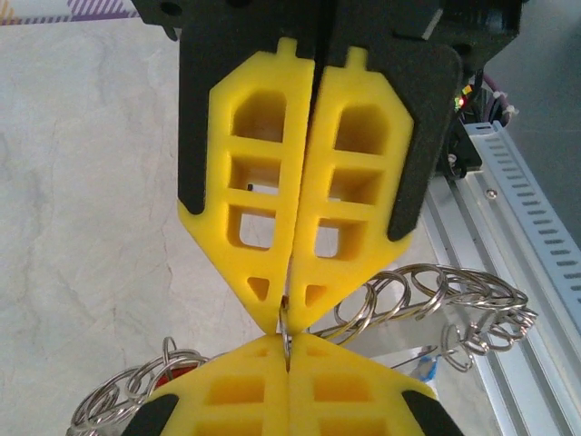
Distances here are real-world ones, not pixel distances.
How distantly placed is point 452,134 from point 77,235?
395mm

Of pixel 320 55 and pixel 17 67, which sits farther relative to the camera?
pixel 17 67

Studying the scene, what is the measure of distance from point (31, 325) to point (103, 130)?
0.228 metres

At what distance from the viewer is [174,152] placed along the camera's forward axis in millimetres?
390

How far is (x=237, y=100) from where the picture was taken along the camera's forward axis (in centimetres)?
7.0

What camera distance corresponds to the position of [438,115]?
0.229ft

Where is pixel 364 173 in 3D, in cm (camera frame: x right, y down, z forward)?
(1.7, -1.0, 7.6)

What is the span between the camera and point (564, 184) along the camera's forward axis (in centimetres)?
35.6

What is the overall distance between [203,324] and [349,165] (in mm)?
246

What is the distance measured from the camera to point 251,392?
0.070 m

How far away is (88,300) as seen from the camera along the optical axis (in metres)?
0.298

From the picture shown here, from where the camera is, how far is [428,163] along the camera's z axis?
0.073m

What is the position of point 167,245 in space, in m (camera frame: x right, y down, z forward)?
(-0.108, 0.024, 0.327)

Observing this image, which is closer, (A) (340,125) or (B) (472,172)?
(A) (340,125)

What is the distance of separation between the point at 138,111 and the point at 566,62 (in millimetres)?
555

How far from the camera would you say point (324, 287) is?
0.270 feet

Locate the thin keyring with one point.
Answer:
(285, 331)

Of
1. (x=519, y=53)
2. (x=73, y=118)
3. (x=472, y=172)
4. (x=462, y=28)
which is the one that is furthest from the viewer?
(x=519, y=53)
